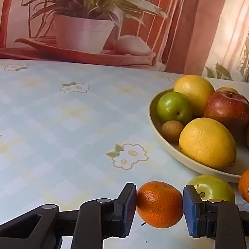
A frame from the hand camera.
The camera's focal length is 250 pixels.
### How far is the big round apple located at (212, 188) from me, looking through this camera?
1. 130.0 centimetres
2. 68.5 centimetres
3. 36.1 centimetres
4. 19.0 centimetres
4

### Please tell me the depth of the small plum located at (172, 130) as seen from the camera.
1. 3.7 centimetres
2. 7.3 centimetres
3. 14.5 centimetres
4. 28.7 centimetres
4

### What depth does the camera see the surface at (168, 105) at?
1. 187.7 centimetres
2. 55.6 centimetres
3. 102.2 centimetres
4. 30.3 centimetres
4

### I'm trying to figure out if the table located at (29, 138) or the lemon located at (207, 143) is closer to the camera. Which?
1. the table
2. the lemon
2

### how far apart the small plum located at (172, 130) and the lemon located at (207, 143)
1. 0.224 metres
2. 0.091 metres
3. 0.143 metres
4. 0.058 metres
4

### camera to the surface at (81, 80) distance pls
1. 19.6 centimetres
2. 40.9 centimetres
2

